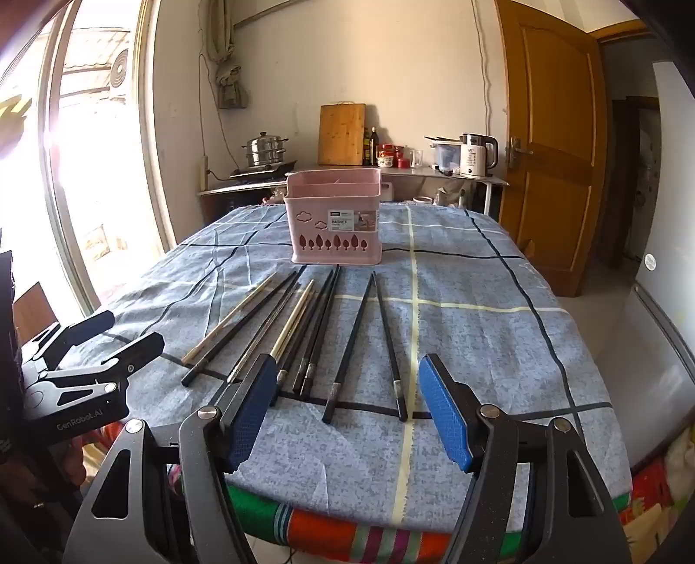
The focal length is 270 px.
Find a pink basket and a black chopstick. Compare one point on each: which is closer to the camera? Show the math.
Pink basket: pixel (331, 204), depth ≈ 37.5 cm
Black chopstick: pixel (339, 380), depth ≈ 22.5 cm
Depths: 22.5 < 37.5
Closer: black chopstick
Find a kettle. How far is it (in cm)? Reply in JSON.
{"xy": [474, 145], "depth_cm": 107.5}
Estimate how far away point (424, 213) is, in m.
0.633
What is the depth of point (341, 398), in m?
0.211
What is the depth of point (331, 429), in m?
0.186
